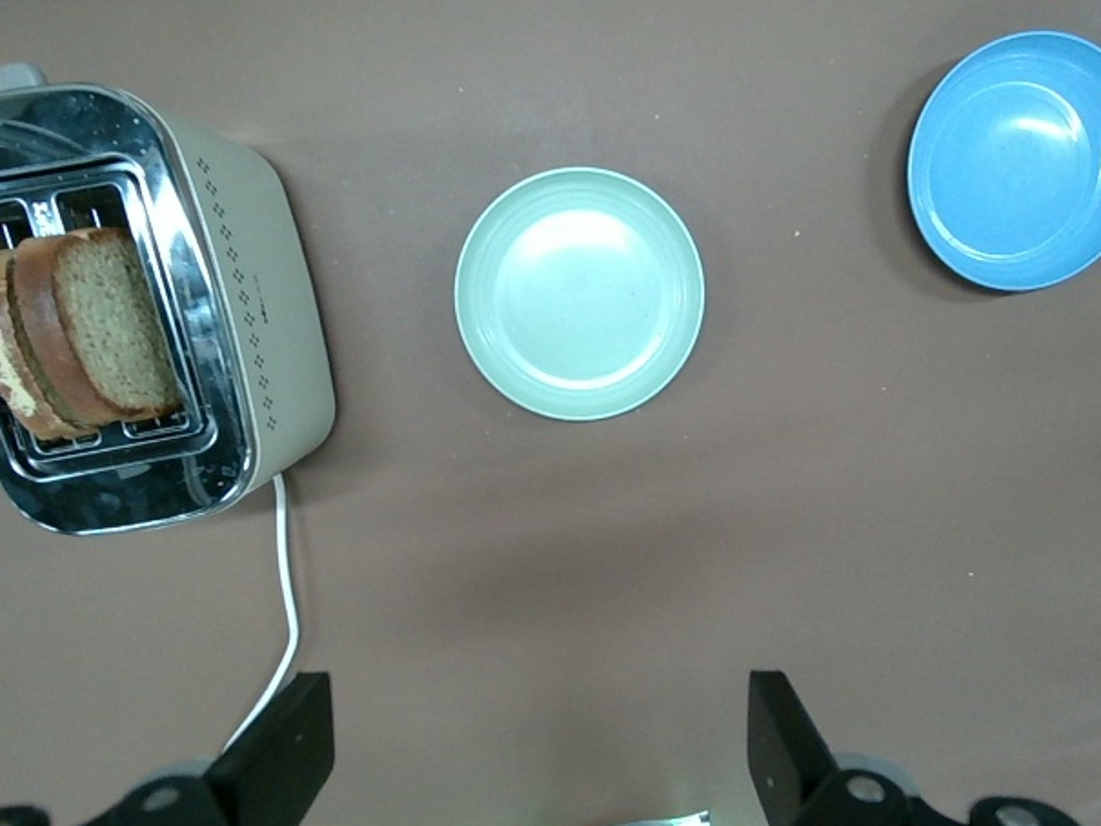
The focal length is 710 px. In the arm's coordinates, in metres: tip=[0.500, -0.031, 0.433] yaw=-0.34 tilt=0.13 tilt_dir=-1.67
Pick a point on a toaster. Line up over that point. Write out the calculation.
Toaster: pixel (91, 157)
Going straight down, the gripper lands at: (559, 385)
Gap right in the image ≈ -0.248 m
Gap up in the image ≈ 0.161 m
Image right, in the arm's axes = (cos(yaw), sin(yaw)) = (cos(-0.34), sin(-0.34)) = (0.943, -0.333)
Image up, in the arm's axes = (-sin(yaw), cos(yaw)) = (0.333, 0.943)
Move = gap right × image right + gap up × image up = -0.248 × (0.943, -0.333) + 0.161 × (0.333, 0.943) = (-0.180, 0.234) m
New position = tip + move = (0.500, -0.031) + (-0.180, 0.234) = (0.320, 0.203) m
Length of the move = √((-0.180)² + 0.234²) = 0.295 m
Lined up already (within 0.02 m)? 0.295 ≥ 0.02, so no
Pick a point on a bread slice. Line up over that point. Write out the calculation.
Bread slice: pixel (82, 288)
Going straight down, the gripper lands at: (559, 385)
Gap right in the image ≈ -0.248 m
Gap up in the image ≈ 0.092 m
Image right, in the arm's axes = (cos(yaw), sin(yaw)) = (cos(-0.34), sin(-0.34)) = (0.943, -0.333)
Image up, in the arm's axes = (-sin(yaw), cos(yaw)) = (0.333, 0.943)
Move = gap right × image right + gap up × image up = -0.248 × (0.943, -0.333) + 0.092 × (0.333, 0.943) = (-0.203, 0.169) m
New position = tip + move = (0.500, -0.031) + (-0.203, 0.169) = (0.297, 0.138) m
Length of the move = √((-0.203)² + 0.169²) = 0.264 m
Lined up already (within 0.02 m)? 0.264 ≥ 0.02, so no
